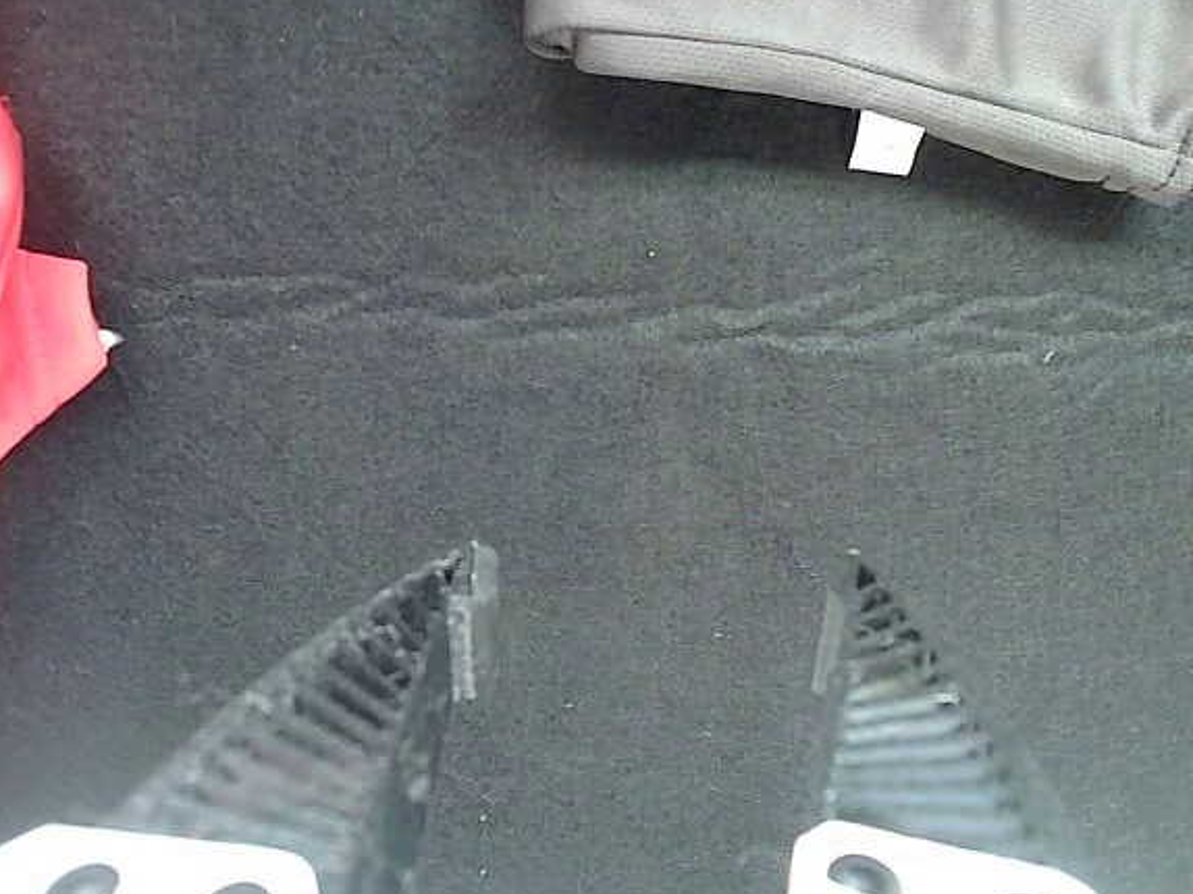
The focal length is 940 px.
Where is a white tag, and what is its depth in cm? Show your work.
Location: (886, 140)
Opposite edges: (857, 139), (915, 154)
Span in the image = sqrt((915 - 857)^2 + (154 - 139)^2) = 60 px
True span ≈ 1.4 cm
Depth = focal length * true span / span in the image = 940 * 1.4 / 60 = 21.9 cm
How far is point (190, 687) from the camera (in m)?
0.231
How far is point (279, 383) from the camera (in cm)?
22.2
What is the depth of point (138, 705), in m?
0.231
